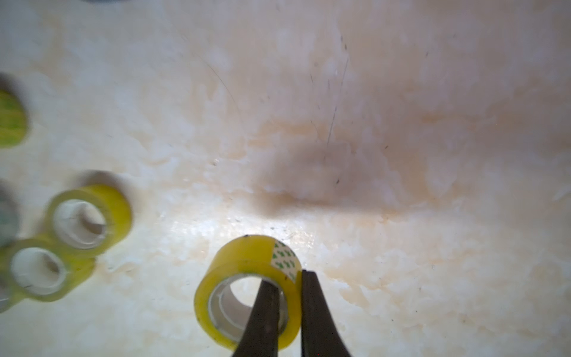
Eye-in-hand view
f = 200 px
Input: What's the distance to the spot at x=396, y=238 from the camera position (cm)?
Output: 17 cm
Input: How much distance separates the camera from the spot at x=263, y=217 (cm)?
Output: 16 cm
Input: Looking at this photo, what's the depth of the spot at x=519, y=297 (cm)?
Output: 18 cm
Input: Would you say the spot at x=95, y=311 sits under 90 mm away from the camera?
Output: no
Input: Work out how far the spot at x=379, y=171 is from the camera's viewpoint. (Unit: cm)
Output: 16 cm
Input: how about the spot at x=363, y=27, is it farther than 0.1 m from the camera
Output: yes
